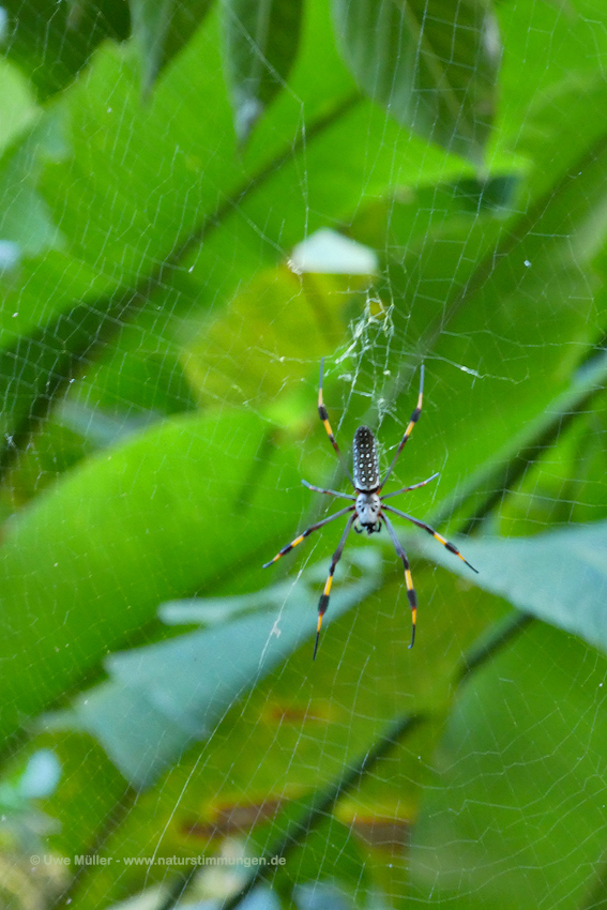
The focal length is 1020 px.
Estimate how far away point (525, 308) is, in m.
0.234
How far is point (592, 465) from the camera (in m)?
0.243
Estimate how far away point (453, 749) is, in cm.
22.3
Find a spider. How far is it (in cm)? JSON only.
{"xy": [368, 503], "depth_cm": 29.0}
